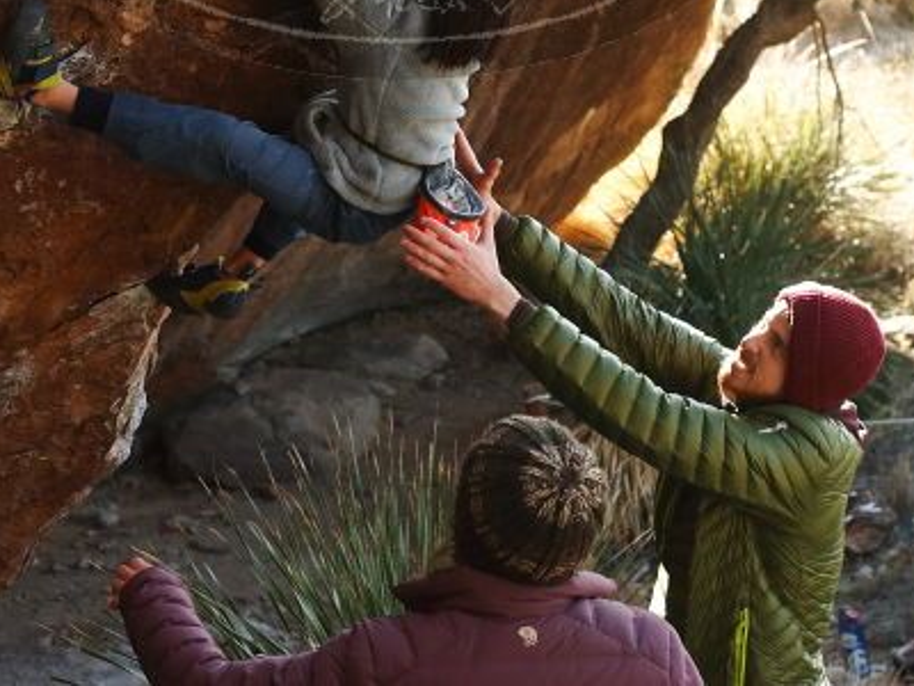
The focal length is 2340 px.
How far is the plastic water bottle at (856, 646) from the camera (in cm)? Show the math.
Opposite edges: (844, 606), (856, 685)
Physical size ~ 25.8 cm
Apparent size = sqrt((856 - 844)**2 + (685 - 606)**2) = 80 px
Depth = focal length * physical size / apparent size = 2340 * 25.8 / 80 = 754.6 cm
